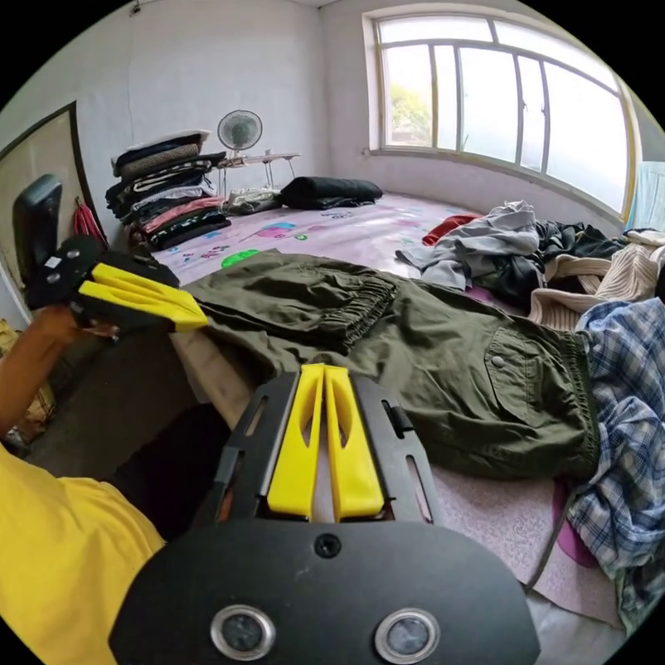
Operator: In this picture, how far from the camera is the point at (399,176)?
Robot: Around 242.7cm
Operator: Depth-wise, which is further back, the point at (342,328) or the point at (468,195)?
Robot: The point at (468,195)
Operator: Measure the point at (209,249) to the point at (342,328), straight line.
Robot: Around 84.4cm
Operator: Compute the depth of the point at (209,249) in camera coordinates.
Robot: Around 87.6cm
Operator: Say how far the point at (507,258) is from the point at (399,176).
Robot: Around 249.5cm
Operator: Range to the point at (507,258)?
Robot: Around 57.3cm
Operator: Quick check: how far is the point at (468,195) from the point at (136,469)?
Robot: Around 307.4cm
